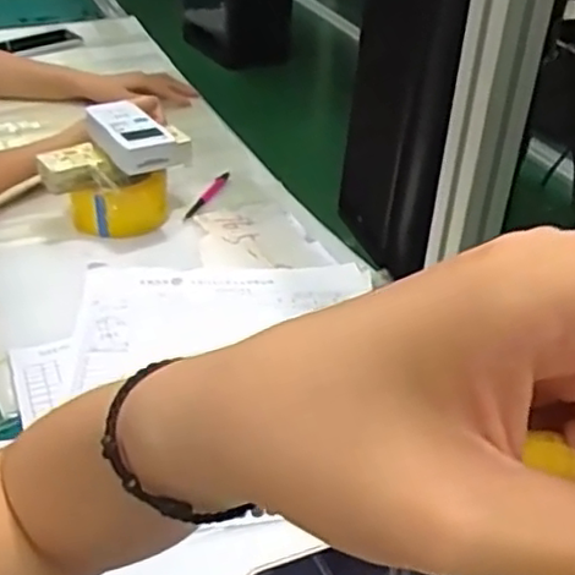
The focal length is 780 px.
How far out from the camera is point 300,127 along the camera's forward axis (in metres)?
1.391

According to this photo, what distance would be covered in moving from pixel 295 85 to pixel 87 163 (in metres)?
0.679

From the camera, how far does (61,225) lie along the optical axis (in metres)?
0.912

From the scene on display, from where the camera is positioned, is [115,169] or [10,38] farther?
[10,38]

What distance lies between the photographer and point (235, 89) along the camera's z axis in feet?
4.895

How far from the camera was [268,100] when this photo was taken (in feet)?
4.786

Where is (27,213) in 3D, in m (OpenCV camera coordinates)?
(-0.309, -0.088, 0.941)

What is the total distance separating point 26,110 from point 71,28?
0.390 metres

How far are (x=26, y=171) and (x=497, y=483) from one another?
82.2 centimetres

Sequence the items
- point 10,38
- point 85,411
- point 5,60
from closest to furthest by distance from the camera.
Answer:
1. point 85,411
2. point 5,60
3. point 10,38

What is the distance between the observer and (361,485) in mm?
144

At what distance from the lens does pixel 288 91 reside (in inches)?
57.52

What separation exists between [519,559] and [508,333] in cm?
4.1

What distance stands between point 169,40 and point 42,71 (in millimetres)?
393

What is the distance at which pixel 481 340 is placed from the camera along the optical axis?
13.4cm

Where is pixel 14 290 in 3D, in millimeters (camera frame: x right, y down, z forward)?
(-286, 3, 828)

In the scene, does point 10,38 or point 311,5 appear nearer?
point 10,38

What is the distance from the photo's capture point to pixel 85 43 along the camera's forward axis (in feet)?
4.773

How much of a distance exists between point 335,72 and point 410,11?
2.003ft

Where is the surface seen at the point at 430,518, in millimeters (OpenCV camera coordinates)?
(25, 41, 138)

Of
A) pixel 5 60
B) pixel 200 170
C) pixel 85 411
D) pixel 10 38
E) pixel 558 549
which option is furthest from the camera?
pixel 10 38

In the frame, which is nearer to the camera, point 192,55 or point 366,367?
point 366,367

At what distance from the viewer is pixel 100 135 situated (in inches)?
35.28
